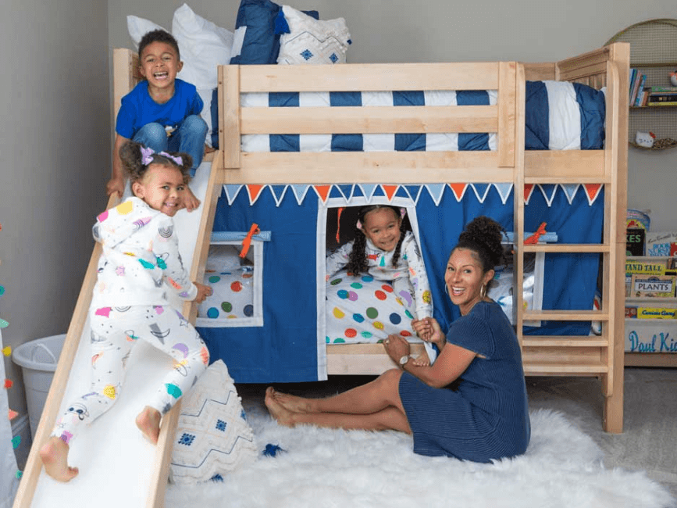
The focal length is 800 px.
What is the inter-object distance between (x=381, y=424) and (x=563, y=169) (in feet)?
3.91

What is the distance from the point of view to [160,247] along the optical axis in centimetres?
227

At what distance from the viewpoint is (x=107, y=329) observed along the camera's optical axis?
2.24 meters

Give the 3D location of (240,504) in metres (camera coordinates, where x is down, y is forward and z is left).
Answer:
(0.71, 2.26, 0.28)

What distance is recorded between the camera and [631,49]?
4.33 meters

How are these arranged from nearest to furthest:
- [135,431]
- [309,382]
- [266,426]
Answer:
[135,431] → [266,426] → [309,382]

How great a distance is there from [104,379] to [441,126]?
5.16 ft

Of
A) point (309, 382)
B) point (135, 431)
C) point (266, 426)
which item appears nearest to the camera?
point (135, 431)

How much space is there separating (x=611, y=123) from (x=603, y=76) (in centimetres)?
29

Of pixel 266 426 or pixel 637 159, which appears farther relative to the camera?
pixel 637 159

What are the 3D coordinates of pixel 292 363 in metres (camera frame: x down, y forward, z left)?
(0.42, 3.10, 0.18)

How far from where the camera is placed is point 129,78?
3.00 m

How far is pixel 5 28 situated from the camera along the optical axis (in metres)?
2.77

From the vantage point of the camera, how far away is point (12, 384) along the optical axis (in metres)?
2.82

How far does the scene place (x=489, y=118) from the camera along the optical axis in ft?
10.0

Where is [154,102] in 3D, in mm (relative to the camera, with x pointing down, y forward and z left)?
(-559, 2924, 682)

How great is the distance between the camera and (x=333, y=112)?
9.99 feet

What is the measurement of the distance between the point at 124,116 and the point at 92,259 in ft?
1.92

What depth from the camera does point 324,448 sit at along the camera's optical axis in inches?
105

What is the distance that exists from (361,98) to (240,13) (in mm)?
803

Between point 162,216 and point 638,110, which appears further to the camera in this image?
point 638,110

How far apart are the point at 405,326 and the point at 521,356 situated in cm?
52
